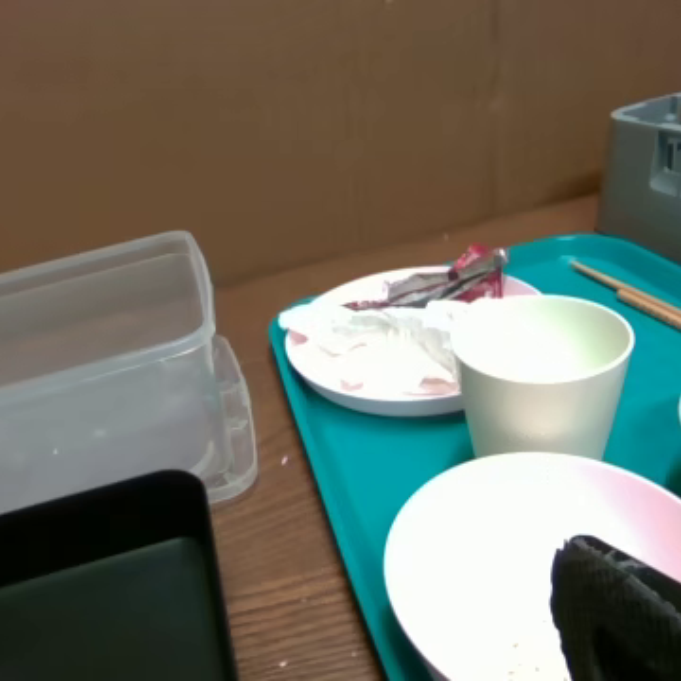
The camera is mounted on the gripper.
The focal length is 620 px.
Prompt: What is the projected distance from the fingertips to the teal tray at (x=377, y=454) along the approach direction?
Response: 22.4 centimetres ahead.

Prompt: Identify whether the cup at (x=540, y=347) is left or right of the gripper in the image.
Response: right

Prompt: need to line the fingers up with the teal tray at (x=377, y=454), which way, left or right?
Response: I'm going with right.

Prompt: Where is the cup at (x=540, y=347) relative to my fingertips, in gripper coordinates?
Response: Using the gripper's own axes, the move from the fingertips to the cup at (x=540, y=347) is 13.7 centimetres to the right, 6.2 centimetres down and 19.9 centimetres forward.

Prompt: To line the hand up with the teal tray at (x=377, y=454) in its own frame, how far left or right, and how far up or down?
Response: It's 6.8 centimetres to the right and 14.5 centimetres down in the gripper's frame.

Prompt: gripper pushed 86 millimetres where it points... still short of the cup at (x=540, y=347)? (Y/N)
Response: Y

